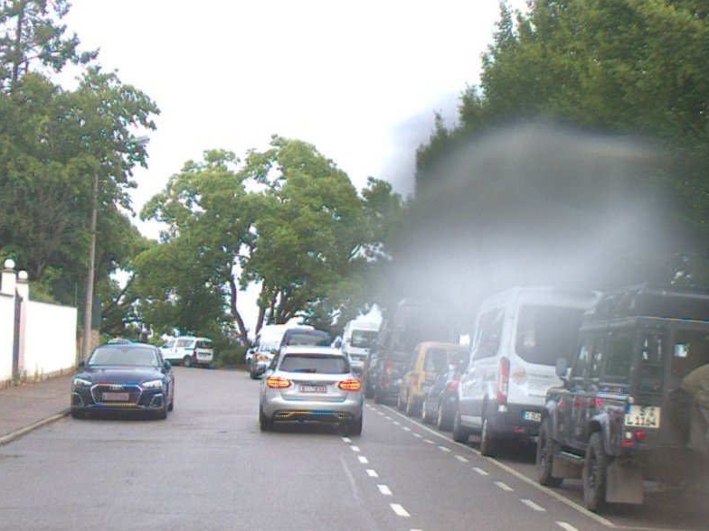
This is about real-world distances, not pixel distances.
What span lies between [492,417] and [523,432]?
112 cm

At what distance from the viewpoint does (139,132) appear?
5447 centimetres

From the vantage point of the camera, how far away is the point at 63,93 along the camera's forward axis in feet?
181

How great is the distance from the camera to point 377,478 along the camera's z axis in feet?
56.5

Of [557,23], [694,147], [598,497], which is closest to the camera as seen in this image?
[598,497]

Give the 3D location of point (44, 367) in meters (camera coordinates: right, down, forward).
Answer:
(-9.41, 2.96, 44.35)

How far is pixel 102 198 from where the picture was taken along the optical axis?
182 ft

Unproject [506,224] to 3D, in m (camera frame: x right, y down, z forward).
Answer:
(2.58, -0.66, 24.69)

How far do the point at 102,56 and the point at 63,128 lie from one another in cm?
481

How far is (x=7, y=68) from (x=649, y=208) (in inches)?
1765

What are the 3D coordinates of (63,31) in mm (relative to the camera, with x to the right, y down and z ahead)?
(-12079, -9268, 61244)

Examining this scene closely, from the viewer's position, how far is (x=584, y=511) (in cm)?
1454

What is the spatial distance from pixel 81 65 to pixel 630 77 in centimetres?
4485

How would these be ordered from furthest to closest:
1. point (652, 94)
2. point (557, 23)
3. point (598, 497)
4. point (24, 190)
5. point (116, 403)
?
point (24, 190) → point (116, 403) → point (557, 23) → point (652, 94) → point (598, 497)

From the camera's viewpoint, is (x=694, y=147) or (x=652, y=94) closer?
(x=652, y=94)

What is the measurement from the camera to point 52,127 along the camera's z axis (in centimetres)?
5709

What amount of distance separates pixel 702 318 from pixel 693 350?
1.12 ft

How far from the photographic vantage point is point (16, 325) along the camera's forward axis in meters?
38.5

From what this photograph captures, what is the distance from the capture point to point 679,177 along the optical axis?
658 inches

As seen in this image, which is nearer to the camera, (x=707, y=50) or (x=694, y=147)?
(x=707, y=50)

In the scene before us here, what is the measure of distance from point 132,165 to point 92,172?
6.15 ft

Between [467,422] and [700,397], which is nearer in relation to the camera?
[700,397]

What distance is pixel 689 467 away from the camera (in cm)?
1395
